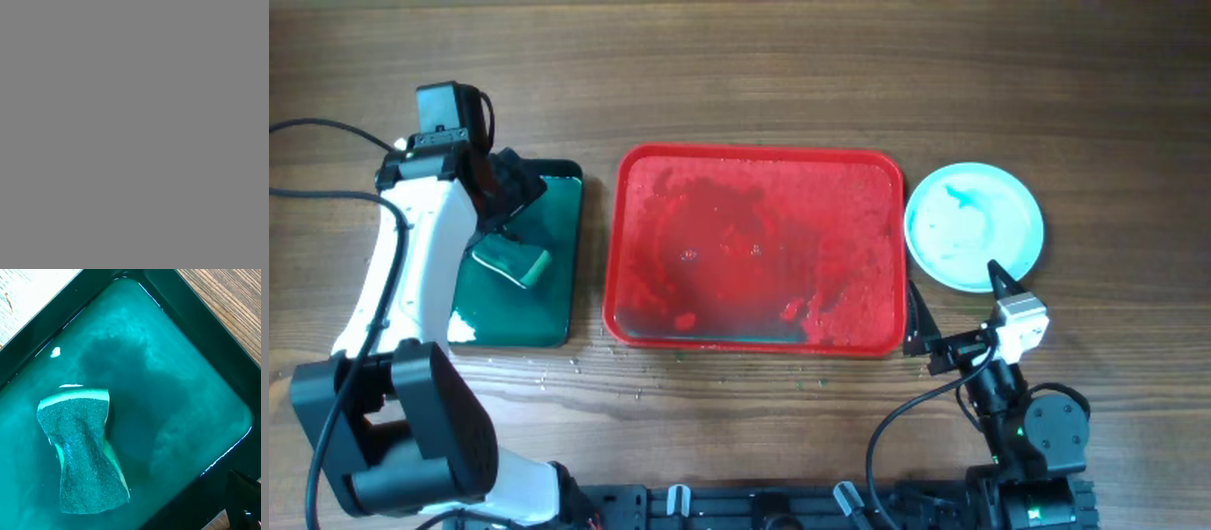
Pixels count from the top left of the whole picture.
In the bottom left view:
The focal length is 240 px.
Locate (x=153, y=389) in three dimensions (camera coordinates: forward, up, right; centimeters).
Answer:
(20.0, 0.8, 1.8)

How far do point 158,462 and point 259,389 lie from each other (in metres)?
0.097

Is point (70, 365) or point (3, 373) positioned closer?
point (3, 373)

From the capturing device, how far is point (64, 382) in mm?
191

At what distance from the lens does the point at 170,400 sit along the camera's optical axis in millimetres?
202

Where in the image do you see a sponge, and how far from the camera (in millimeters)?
[85,451], 168 millimeters

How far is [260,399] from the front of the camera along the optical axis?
0.632ft

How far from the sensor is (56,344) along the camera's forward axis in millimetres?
188

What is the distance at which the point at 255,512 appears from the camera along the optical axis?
8.1 cm

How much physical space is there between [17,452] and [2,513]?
0.186ft

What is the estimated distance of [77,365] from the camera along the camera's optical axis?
0.192 m

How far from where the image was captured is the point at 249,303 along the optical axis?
0.207 metres

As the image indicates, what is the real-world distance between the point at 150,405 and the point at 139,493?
0.077 meters

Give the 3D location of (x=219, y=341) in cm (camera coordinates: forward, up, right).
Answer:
(17.8, 4.2, 6.4)

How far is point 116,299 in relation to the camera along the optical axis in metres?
0.191

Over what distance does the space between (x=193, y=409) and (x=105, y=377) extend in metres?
0.079

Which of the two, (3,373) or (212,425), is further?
(212,425)
